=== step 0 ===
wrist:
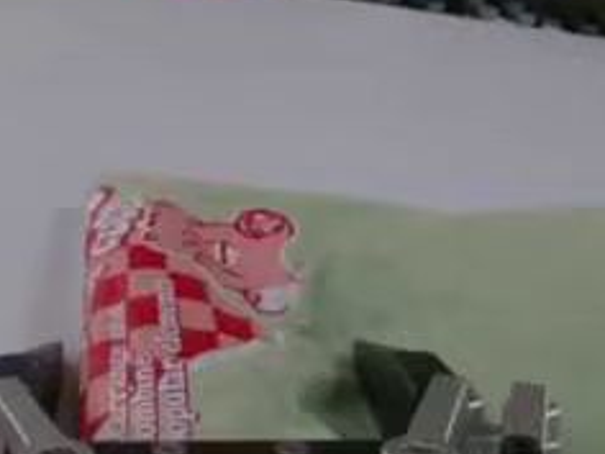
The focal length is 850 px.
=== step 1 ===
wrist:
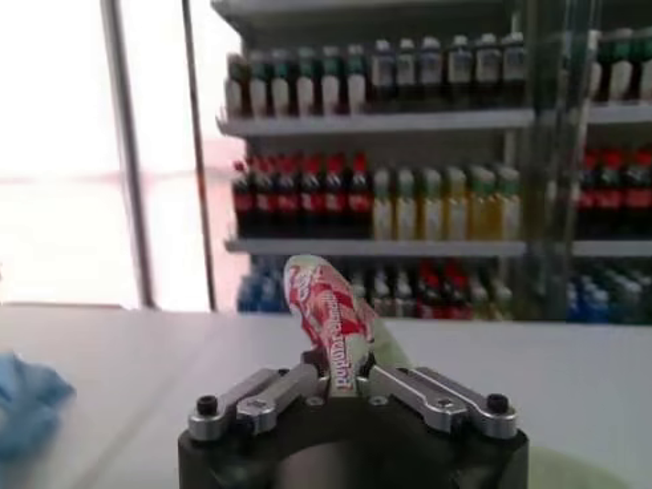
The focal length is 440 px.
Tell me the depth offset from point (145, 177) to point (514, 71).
Roughly -81.8 centimeters.
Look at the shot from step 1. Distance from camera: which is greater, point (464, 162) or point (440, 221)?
Point (464, 162).
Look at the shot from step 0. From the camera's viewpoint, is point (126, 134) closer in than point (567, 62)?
Yep.
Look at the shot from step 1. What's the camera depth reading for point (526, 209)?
Roughly 123.7 centimeters.
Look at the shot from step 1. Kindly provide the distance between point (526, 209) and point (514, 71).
Roughly 37.3 centimeters.
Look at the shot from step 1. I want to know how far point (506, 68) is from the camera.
Roughly 119.8 centimeters.
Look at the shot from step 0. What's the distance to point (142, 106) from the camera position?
Roughly 38.7 centimeters.
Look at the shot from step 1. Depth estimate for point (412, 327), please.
Roughly 58.4 centimeters.
